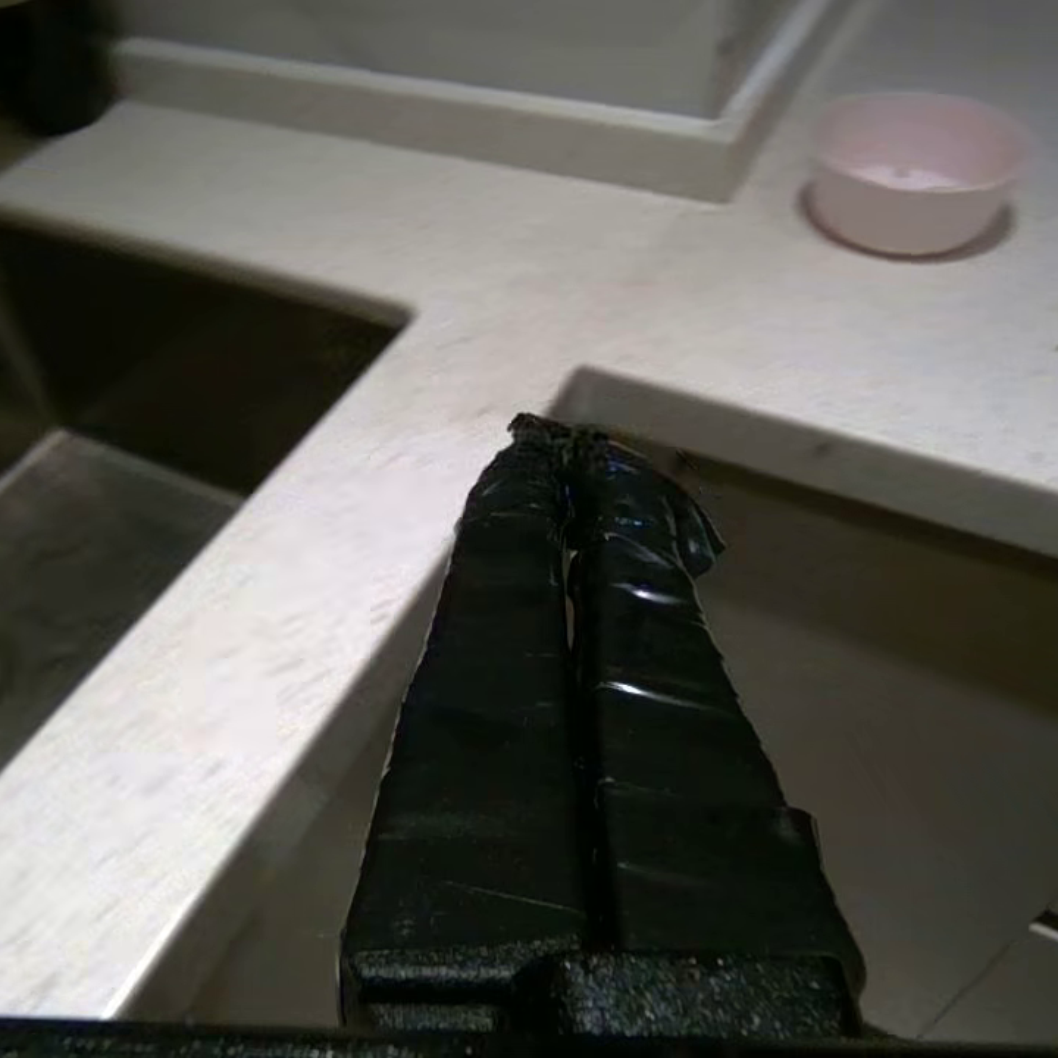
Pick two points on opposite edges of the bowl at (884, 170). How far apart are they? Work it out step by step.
Real span ~ 9.9 cm
Edge pixels: (815, 163), (1012, 185)
Apparent span = sqrt((1012 - 815)**2 + (185 - 163)**2) = 198 px
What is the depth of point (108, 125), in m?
0.707
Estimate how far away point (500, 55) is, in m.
0.592
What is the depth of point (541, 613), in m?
0.100
